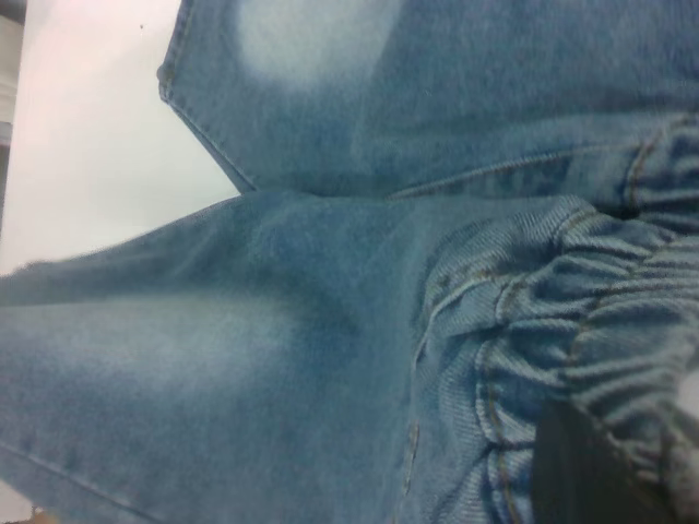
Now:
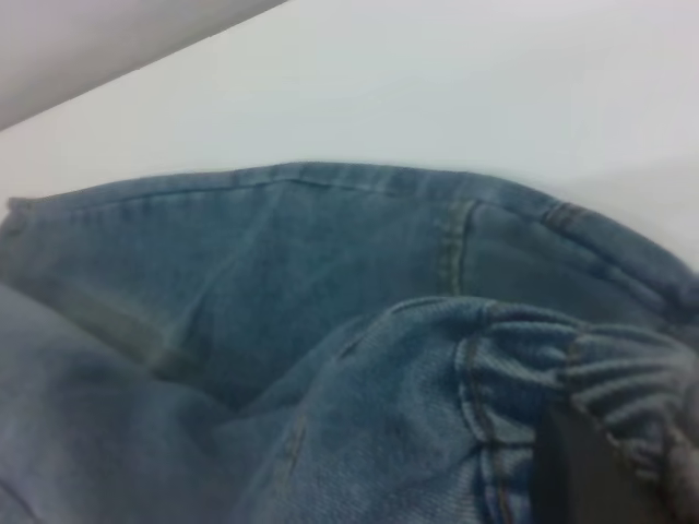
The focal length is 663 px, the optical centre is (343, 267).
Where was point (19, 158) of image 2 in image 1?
out of view
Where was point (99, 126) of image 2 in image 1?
out of view
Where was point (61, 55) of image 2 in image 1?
out of view
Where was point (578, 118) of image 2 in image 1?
out of view
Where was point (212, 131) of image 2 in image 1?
out of view
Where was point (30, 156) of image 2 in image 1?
out of view
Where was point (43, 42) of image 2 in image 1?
out of view
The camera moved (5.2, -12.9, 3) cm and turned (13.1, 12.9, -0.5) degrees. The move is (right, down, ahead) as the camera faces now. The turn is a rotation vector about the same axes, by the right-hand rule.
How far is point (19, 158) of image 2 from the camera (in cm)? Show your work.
In image 1: out of view, so can't triangulate
Depth by eye ≈ 58.4 cm
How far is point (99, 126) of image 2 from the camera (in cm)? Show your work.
In image 1: out of view, so can't triangulate
Depth by eye ≈ 51.6 cm
